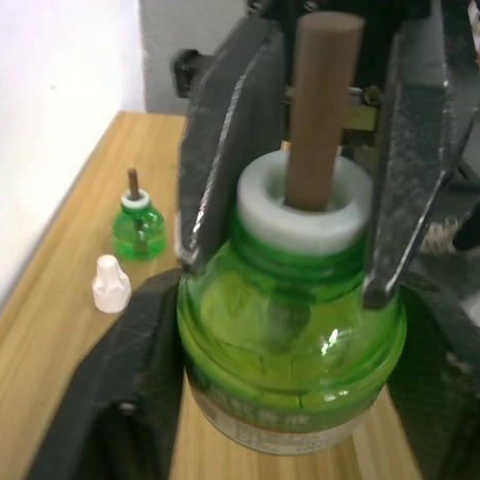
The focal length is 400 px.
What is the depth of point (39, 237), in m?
0.35
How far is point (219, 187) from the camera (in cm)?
6.9
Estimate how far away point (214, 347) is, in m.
0.07
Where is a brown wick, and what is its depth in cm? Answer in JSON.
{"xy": [131, 173], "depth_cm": 28.9}
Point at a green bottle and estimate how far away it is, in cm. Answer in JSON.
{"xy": [290, 361], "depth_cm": 6.4}
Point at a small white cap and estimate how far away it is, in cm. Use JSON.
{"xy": [111, 285], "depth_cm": 27.6}
